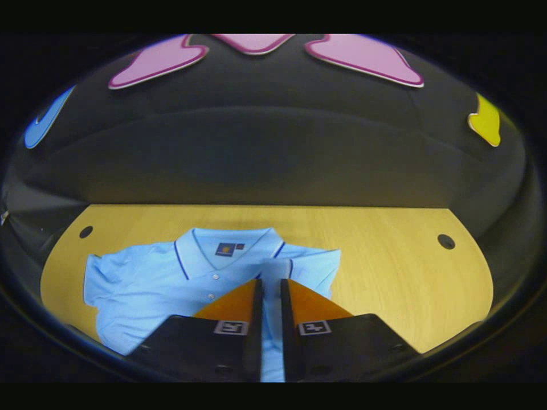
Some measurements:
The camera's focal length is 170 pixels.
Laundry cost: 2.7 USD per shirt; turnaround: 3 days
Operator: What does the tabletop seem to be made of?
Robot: The tabletop seems to be made of light wood or a wood-look laminate.
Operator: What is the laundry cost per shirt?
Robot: The laundry cost is 2.7 USD per shirt.
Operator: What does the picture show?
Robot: A light blue polo shirt lies on a light wooden tabletop below a dark backdrop with colorful shapes, with gripper jaws in the foreground.
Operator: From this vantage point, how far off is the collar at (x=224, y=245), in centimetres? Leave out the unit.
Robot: 28.6
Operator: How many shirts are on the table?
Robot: There is one shirt on the table.
